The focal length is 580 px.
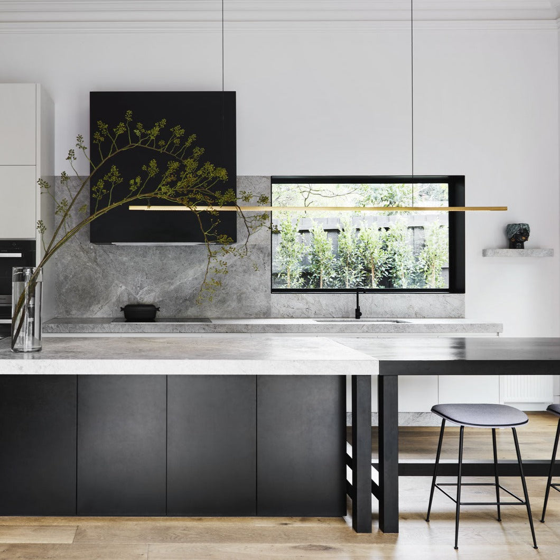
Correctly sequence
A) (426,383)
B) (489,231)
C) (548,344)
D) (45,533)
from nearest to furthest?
(45,533) < (548,344) < (426,383) < (489,231)

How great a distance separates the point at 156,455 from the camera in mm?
2725

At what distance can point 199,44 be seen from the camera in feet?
16.2

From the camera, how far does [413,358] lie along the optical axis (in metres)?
2.45

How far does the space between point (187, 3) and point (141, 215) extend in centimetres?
182

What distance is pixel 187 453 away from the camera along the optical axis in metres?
2.72

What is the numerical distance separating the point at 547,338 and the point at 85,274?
3590 millimetres

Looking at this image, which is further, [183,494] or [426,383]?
[426,383]

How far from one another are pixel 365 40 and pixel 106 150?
238 cm

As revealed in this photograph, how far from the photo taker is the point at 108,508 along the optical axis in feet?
8.91

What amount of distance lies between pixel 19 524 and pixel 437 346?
84.2 inches

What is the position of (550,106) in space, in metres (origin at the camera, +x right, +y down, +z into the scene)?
(2.34, -1.50, 5.01)

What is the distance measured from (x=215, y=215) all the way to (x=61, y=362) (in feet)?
7.04

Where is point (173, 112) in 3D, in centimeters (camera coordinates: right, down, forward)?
(-83, -131, 454)

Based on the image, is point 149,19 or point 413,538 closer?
point 413,538

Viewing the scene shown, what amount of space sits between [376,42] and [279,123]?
1098mm

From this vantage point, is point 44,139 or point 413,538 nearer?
point 413,538

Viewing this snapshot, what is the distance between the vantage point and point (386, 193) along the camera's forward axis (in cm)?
513

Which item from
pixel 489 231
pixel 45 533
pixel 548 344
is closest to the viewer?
pixel 45 533

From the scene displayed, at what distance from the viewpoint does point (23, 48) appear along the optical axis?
489cm

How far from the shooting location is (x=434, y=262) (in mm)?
5160

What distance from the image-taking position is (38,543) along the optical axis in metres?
2.46

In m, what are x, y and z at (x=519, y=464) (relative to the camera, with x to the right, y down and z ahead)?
(1.09, 0.84, 2.63)
